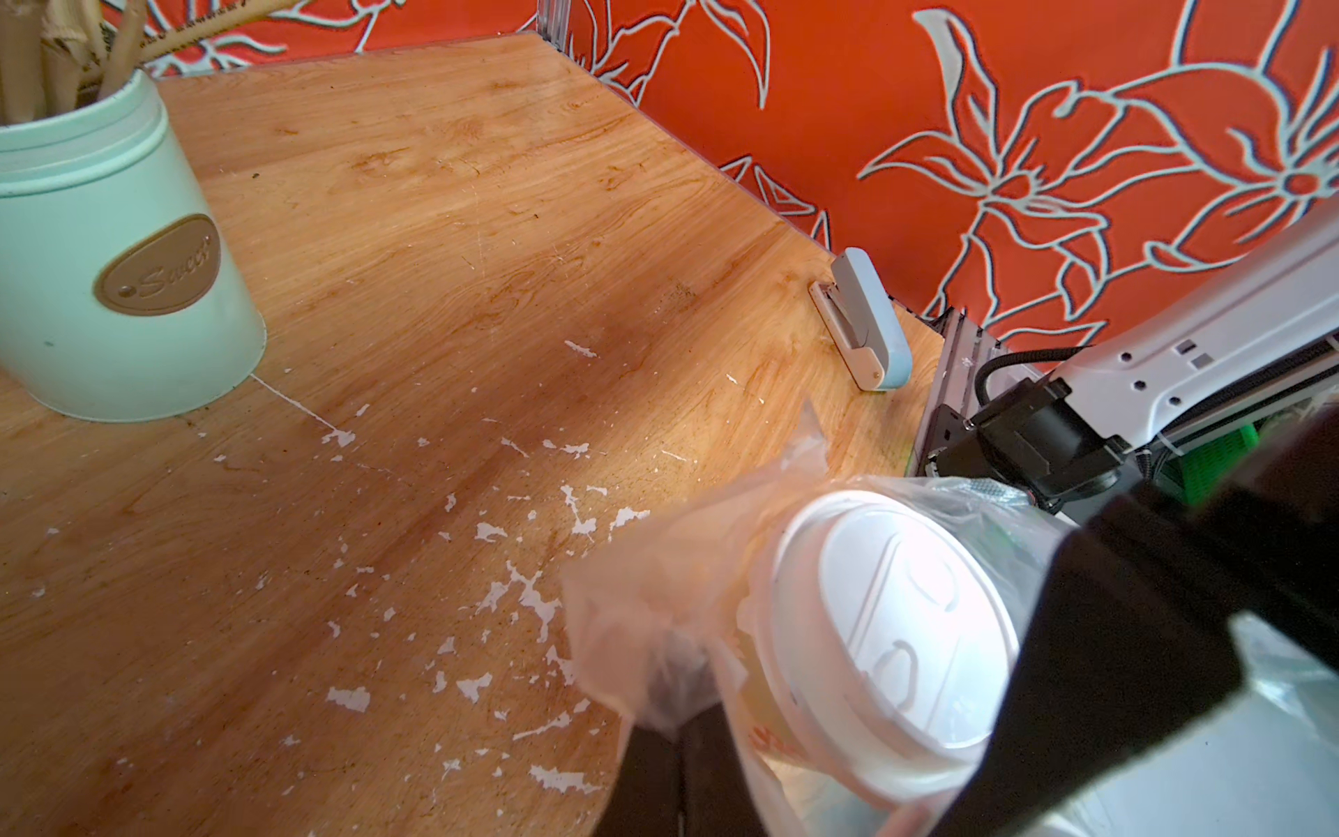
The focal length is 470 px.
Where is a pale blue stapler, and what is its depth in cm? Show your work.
Pixel: (861, 325)
Edges: (833, 262), (896, 388)
Size in the image = √((896 − 833)² + (388 − 262)²) = 141 px
Real size ≈ 15.1 cm
Distance from the camera = focal length × real size ÷ size in the image = 470 × 15.1 ÷ 141 = 50.3 cm
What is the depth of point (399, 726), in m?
0.229
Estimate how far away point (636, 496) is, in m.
0.339
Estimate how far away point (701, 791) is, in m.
0.063
